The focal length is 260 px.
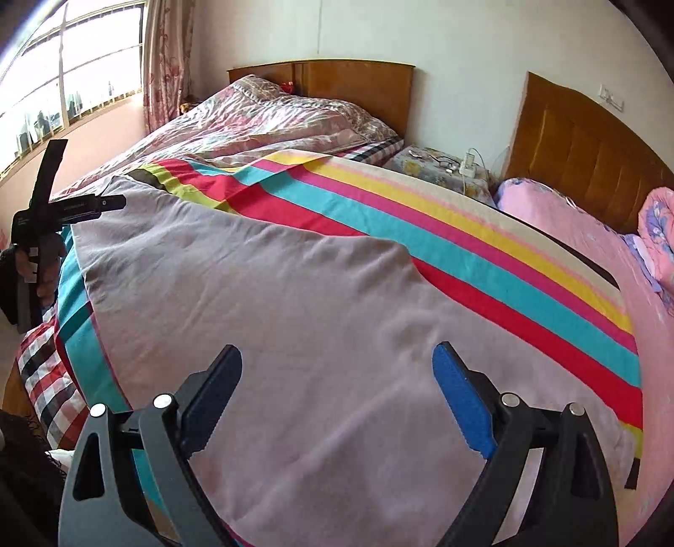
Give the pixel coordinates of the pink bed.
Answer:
(590, 235)

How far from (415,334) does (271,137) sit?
1053 mm

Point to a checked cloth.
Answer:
(46, 379)

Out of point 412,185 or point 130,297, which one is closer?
point 130,297

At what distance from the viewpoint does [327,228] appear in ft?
1.081

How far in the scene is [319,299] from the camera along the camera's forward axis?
0.241m

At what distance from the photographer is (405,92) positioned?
1.157 metres

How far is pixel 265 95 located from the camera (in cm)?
132.6

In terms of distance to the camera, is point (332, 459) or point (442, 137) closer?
point (332, 459)

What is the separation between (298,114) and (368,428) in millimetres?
1434

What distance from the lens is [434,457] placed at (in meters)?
0.142

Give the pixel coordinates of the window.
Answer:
(84, 71)

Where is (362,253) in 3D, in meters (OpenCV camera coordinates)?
(0.024, -0.024, 0.264)

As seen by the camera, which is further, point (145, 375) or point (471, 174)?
point (471, 174)

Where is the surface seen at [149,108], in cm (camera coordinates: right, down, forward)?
(-154.4, -138.9, 135.2)

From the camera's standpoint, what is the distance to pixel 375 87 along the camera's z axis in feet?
3.950

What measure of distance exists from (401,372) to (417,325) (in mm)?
49

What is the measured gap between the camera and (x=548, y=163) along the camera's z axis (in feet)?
2.860

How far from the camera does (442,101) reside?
44.10 inches

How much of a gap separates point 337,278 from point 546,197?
1.074 m

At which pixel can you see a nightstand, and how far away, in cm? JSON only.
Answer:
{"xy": [438, 173], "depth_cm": 105.4}

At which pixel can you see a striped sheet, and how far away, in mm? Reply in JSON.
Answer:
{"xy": [421, 219], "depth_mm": 360}
